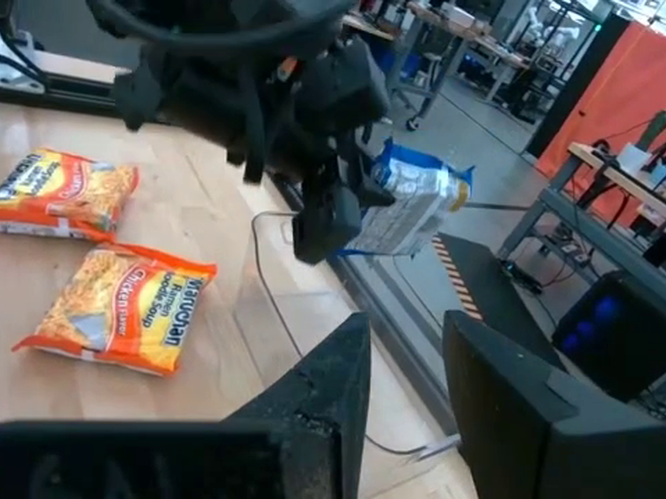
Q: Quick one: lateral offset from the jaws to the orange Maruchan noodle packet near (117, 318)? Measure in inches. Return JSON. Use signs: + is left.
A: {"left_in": 8.1}
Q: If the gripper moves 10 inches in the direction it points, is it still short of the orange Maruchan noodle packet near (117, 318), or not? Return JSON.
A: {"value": false}
